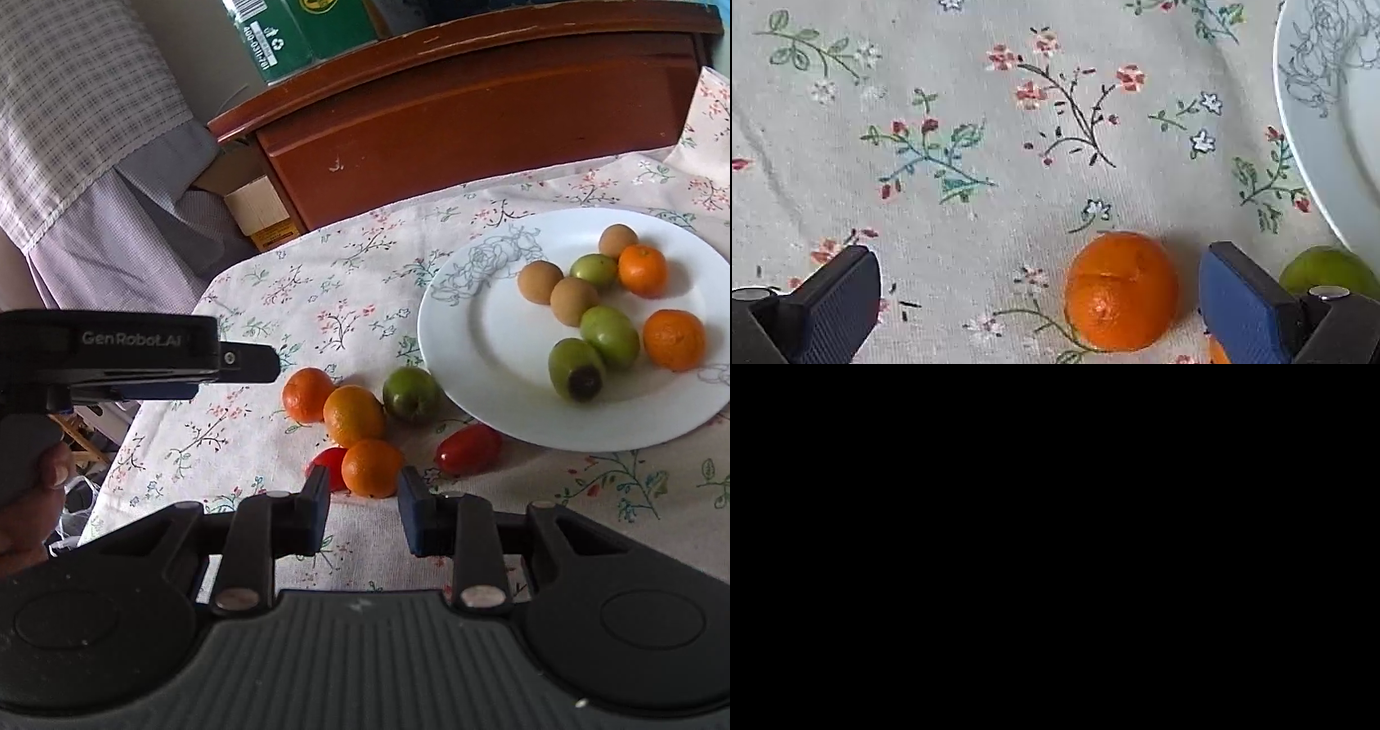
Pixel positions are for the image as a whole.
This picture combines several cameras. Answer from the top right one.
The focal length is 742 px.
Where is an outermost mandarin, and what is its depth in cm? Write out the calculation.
Location: (1121, 304)
Edge pixels: (1123, 231), (1123, 352)
Span in the image = 352 - 231 = 121 px
Actual span ≈ 3.3 cm
Distance from the camera = focal length * actual span / span in the image = 742 * 3.3 / 121 = 20.2 cm
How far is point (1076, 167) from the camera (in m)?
0.240
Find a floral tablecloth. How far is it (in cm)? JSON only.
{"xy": [862, 32], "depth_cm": 26.0}
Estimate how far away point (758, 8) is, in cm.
25.7
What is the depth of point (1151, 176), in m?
0.239
